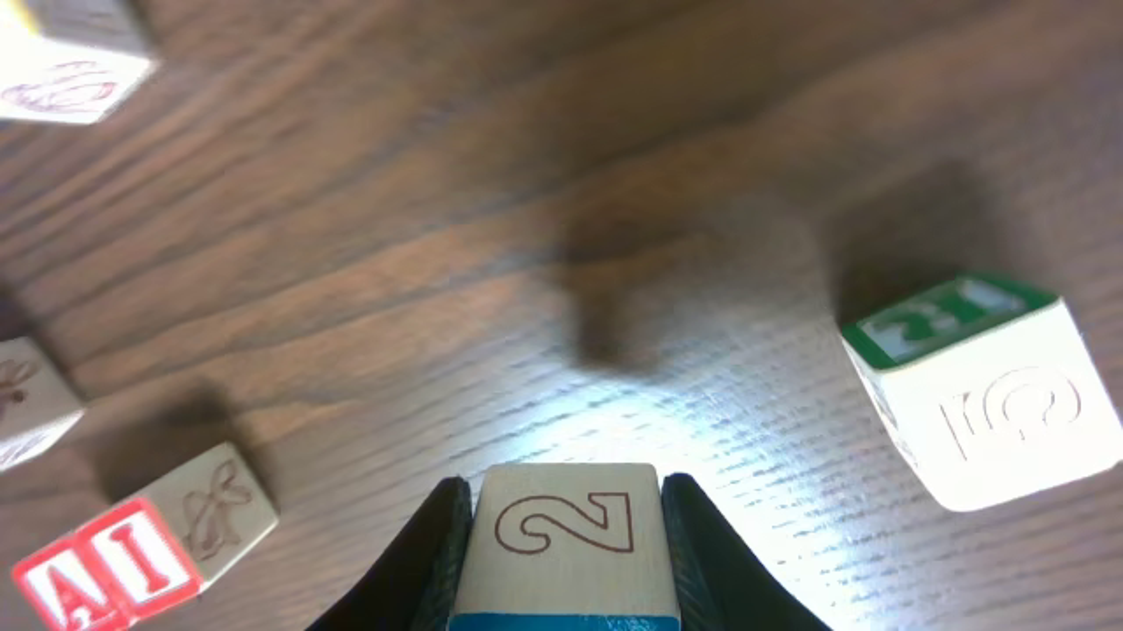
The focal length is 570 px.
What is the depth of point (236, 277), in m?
0.155
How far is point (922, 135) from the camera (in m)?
0.115
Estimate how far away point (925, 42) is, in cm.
11.1
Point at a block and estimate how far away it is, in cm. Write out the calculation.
Location: (969, 356)
Opposite edges: (939, 286), (1031, 493)
Size in the image = sqrt((1031 - 939)^2 + (493 - 286)^2) = 227 px
True size: about 4.1 cm
Distance from the camera = focal length * true size / size in the image = 570 * 4.1 / 227 = 10.3 cm
